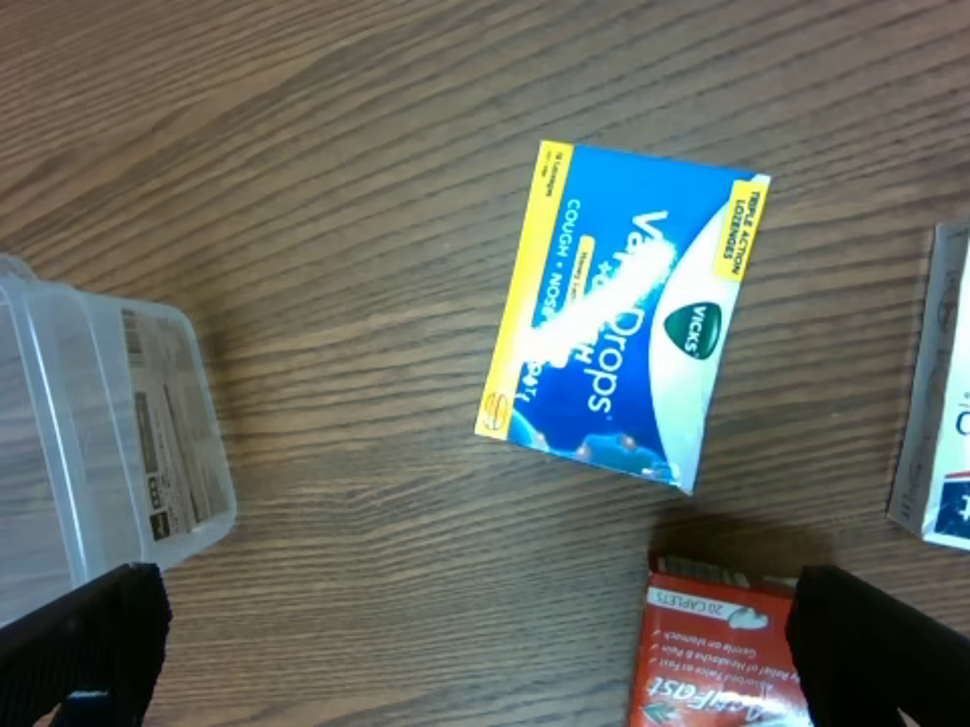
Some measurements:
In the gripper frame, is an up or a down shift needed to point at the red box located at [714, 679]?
Down.
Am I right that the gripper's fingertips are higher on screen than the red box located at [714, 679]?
Yes.
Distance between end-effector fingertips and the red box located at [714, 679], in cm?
~17.1 centimeters.
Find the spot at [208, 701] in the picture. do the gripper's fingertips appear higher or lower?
Higher.
